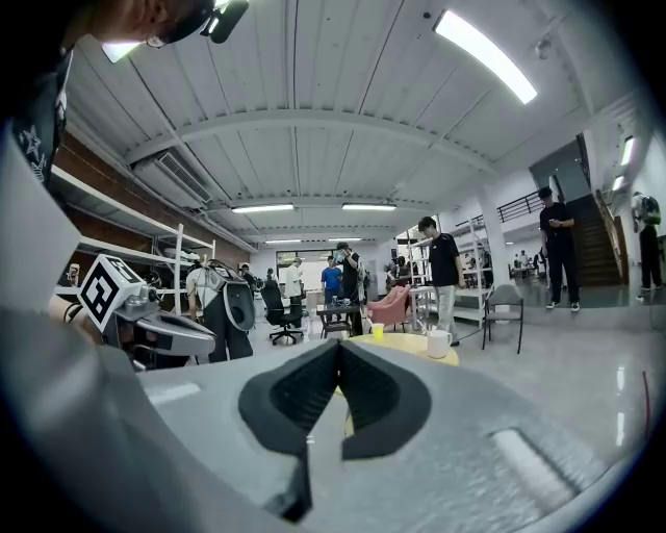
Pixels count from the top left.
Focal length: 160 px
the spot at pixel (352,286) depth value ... 9.1 feet.
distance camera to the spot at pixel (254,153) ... 6.4 feet.
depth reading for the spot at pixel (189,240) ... 7.5 feet.
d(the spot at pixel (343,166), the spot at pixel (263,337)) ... 11.9 feet.
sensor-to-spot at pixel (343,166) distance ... 8.1 feet.
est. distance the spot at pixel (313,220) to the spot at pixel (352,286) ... 9.2 feet.
